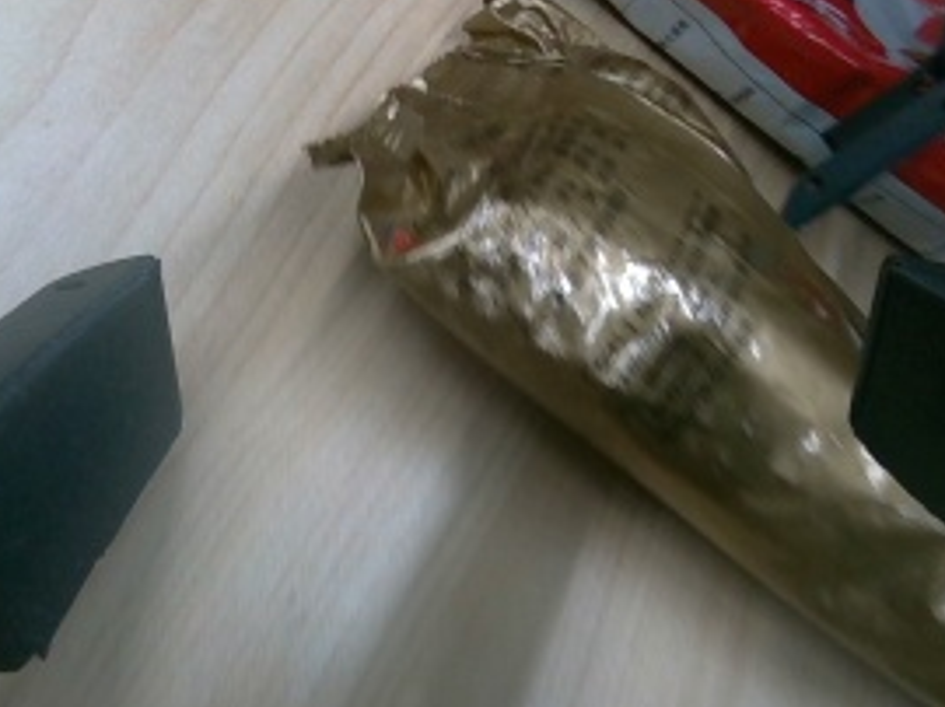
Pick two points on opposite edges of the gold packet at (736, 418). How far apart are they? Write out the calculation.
Physical span ≈ 4.2 cm
Edge pixels: (665, 502), (842, 294)
Apparent span = √((842 - 665)² + (502 - 294)²) = 273 px
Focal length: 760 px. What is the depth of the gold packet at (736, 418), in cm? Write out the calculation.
Depth = focal length × physical span / apparent span = 760 × 4.2 / 273 = 11.7 cm
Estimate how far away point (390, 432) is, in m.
0.12
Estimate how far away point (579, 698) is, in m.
0.11
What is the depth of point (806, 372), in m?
0.12
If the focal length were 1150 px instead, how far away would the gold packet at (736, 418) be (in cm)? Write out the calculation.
Depth = focal length × physical span / apparent span = 1150 × 4.2 / 273 = 17.7 cm
